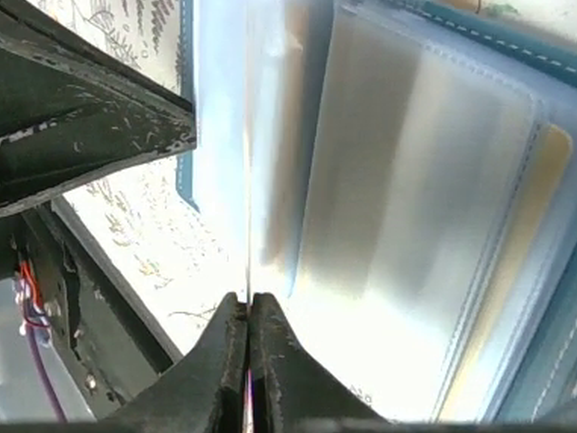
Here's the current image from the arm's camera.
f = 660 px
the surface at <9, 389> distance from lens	73 cm
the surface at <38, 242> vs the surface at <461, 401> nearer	The surface at <461, 401>
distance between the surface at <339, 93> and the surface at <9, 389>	70 cm
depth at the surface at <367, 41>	14 cm
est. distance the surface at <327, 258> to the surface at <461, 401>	5 cm
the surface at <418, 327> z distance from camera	16 cm
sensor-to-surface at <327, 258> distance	18 cm
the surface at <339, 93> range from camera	16 cm
